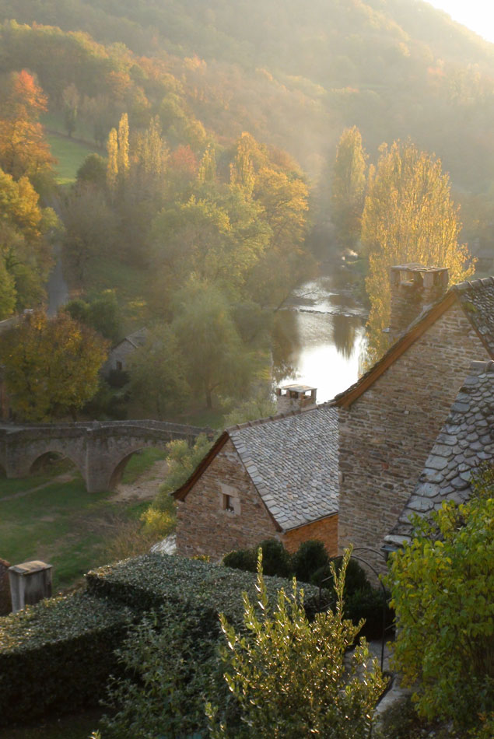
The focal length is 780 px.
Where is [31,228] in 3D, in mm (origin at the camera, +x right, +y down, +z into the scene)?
(-13899, -9107, 50062)

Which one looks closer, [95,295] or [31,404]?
[31,404]

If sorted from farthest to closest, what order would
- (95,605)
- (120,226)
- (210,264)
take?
(120,226) → (210,264) → (95,605)

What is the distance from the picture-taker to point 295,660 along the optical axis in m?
5.33

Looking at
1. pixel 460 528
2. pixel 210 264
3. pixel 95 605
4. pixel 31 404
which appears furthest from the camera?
pixel 210 264

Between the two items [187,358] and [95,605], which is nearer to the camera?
[95,605]

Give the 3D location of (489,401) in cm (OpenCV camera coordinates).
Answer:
(266, 35, 852)

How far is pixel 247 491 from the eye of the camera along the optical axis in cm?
1608

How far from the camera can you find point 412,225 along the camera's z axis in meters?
30.7

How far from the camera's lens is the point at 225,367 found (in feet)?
141

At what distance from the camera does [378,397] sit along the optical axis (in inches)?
480

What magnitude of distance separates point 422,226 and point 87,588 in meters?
23.2

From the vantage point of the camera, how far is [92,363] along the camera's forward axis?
134 feet

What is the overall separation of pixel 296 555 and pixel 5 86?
69.6 meters

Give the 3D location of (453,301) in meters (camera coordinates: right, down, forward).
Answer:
(2.97, -0.98, 11.15)

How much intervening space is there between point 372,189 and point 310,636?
39853 mm

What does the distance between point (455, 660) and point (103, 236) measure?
2179 inches

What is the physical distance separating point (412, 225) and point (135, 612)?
23662 mm

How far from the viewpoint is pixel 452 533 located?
5727mm

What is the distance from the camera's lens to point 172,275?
50438 millimetres

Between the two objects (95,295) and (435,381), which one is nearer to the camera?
(435,381)

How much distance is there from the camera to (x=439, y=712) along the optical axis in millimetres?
5477

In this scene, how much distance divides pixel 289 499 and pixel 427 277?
222 inches
